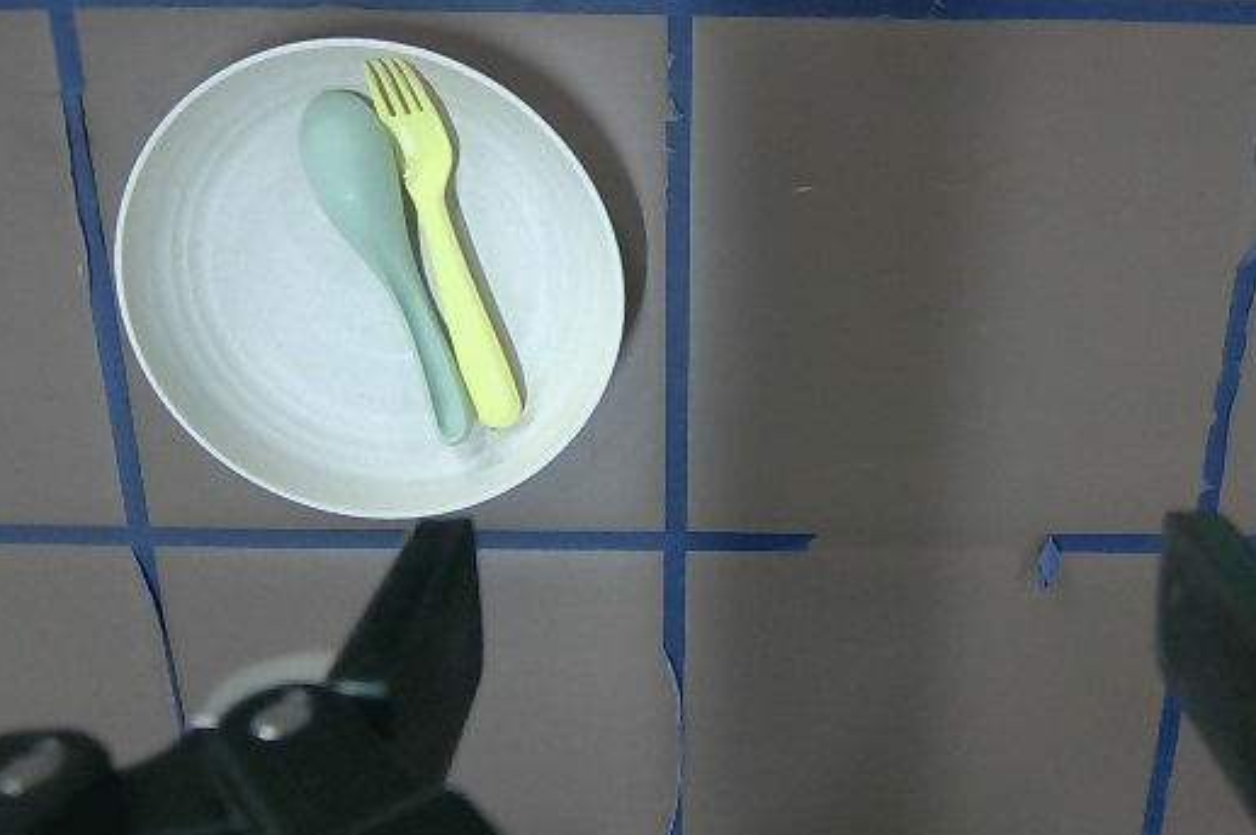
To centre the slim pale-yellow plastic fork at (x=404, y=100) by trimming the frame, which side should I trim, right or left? right
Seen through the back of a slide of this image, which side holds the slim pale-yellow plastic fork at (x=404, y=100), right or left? right
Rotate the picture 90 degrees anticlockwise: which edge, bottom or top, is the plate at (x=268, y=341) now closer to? bottom
